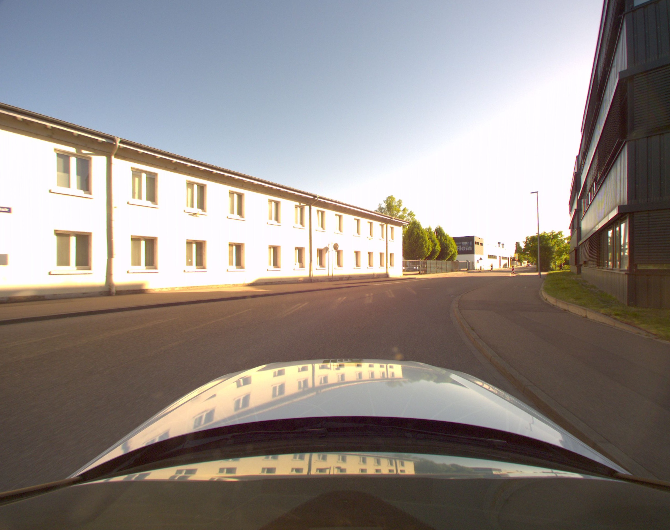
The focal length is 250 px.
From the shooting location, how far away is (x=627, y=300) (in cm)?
680

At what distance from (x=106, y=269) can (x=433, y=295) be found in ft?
48.5

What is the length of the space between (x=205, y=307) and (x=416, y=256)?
31521 mm

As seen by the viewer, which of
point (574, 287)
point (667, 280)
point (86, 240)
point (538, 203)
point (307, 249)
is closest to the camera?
point (667, 280)

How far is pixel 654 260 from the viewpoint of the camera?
21.1ft

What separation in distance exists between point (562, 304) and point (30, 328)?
47.3ft

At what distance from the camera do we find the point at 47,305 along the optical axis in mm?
8109

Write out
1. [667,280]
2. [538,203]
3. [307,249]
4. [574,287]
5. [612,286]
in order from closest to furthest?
[667,280], [612,286], [574,287], [307,249], [538,203]

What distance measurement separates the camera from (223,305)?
9.08 metres

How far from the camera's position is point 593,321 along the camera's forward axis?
613 cm

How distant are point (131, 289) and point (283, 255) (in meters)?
8.38

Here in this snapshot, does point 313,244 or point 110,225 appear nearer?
point 110,225

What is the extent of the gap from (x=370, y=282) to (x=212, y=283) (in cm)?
1238

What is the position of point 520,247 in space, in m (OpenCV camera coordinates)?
(41.05, -3.55, 57.01)

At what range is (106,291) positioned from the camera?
10451 mm

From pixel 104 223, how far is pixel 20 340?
24.4 feet

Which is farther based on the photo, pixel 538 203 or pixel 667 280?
pixel 538 203

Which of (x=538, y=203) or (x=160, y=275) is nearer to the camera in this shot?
(x=160, y=275)

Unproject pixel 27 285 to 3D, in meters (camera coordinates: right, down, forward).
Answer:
(-11.11, 0.77, 8.92)

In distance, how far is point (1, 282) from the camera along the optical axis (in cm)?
849

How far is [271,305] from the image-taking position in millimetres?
9249

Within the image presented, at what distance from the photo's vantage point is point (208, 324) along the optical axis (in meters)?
6.25

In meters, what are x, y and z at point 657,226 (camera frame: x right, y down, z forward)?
(8.14, -0.94, 6.42)
